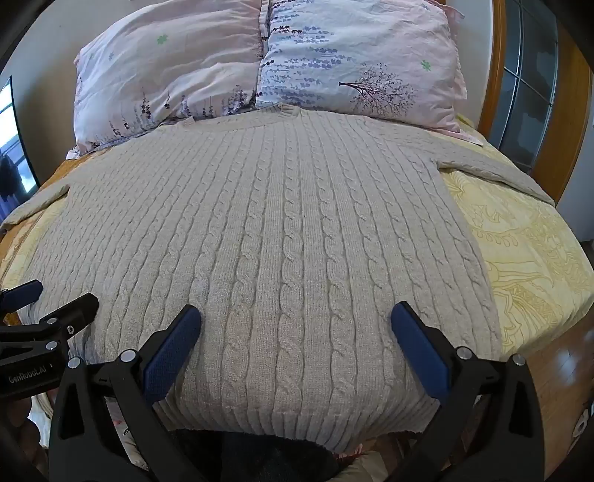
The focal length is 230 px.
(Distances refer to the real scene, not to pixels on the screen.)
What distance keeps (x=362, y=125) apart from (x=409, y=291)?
0.28 meters

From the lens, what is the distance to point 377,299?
11.7 centimetres

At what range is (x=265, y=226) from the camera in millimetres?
156

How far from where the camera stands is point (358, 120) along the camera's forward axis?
32.0 centimetres

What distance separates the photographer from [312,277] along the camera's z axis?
0.13 meters

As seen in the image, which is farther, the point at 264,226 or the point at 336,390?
the point at 264,226

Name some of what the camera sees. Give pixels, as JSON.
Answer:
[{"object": "yellow patterned bedsheet", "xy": [519, 251]}]

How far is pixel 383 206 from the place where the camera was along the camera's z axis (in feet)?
0.56

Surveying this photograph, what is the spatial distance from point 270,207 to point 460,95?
21.05 inches

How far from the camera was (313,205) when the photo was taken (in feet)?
0.57

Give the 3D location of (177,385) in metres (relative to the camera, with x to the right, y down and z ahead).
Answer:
(-0.057, 0.068, 0.082)

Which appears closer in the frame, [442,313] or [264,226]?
[442,313]

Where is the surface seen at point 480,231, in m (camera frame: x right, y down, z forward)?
(0.173, -0.009, 0.164)

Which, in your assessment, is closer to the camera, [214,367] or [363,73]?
[214,367]

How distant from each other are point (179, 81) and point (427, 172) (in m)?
0.46

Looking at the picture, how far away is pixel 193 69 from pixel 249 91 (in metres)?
0.13

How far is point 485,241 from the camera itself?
155 mm

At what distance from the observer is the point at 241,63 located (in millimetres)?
341
